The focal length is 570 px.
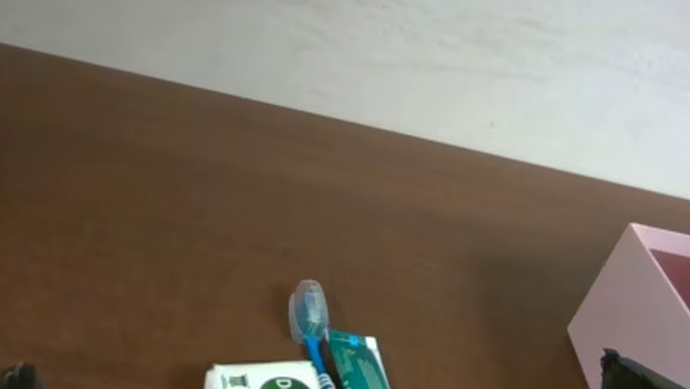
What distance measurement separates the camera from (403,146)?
0.603 m

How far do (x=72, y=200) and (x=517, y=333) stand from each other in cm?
32.6

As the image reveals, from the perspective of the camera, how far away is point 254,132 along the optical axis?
0.556m

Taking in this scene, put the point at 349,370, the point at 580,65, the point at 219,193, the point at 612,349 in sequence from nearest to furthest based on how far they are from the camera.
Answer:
1. the point at 349,370
2. the point at 612,349
3. the point at 219,193
4. the point at 580,65

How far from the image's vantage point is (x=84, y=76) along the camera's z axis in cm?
58.1

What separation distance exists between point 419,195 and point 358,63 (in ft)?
0.543

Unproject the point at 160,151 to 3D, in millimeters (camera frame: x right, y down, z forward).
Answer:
(-161, -37, 488)

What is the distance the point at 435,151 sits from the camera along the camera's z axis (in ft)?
2.010

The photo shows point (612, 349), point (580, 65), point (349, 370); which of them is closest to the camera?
point (349, 370)

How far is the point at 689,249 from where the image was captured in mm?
358

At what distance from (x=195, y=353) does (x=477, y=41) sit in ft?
1.373

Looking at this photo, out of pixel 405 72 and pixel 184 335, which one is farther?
pixel 405 72

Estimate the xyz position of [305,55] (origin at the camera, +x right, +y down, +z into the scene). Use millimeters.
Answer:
(-42, -146, 596)

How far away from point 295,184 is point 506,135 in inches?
10.41

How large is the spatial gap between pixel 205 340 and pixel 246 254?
8.5 centimetres

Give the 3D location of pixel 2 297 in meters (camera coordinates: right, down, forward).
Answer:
(-0.194, 0.058, 0.313)

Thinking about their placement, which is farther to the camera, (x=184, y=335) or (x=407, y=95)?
(x=407, y=95)

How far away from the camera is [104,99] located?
1.799 ft

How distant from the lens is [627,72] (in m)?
0.582

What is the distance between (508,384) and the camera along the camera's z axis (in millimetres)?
347

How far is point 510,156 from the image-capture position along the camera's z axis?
25.14 inches

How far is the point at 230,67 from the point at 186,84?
55mm

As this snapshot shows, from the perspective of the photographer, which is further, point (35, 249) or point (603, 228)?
point (603, 228)
